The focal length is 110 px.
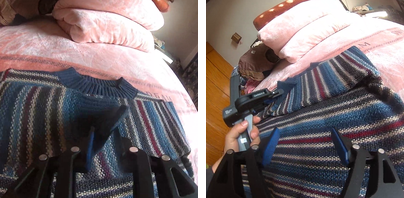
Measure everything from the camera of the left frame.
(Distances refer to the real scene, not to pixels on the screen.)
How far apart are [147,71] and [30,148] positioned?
0.46 m

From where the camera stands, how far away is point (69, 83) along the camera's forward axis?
19.7 cm

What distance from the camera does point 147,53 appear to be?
24.73 inches

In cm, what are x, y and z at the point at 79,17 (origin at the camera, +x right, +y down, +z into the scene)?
(-7.2, -28.2, 28.0)

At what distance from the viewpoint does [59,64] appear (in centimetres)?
23.8

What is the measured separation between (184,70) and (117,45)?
2475 mm

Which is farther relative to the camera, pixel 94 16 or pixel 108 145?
pixel 94 16

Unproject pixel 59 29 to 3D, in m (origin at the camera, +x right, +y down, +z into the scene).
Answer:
(-0.179, -0.306, 0.369)

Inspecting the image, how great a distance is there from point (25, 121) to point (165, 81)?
1.824 feet

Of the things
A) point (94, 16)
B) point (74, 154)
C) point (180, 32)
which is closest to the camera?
point (74, 154)

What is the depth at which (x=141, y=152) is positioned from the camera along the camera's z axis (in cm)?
6.6

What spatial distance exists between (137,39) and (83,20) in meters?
0.31

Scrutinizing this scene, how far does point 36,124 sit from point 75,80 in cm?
12.2

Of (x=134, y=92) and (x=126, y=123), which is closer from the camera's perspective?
(x=126, y=123)

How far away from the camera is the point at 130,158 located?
6.6 cm

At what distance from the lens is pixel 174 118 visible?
0.786ft

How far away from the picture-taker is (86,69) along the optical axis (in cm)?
26.2

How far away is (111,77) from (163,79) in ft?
1.10

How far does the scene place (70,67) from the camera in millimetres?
229

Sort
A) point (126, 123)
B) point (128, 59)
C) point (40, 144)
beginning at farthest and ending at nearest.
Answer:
1. point (128, 59)
2. point (126, 123)
3. point (40, 144)

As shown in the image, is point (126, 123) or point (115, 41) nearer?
point (126, 123)

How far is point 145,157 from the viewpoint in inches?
2.36

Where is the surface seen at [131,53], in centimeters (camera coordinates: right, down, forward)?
(15.9, -23.0, 47.6)
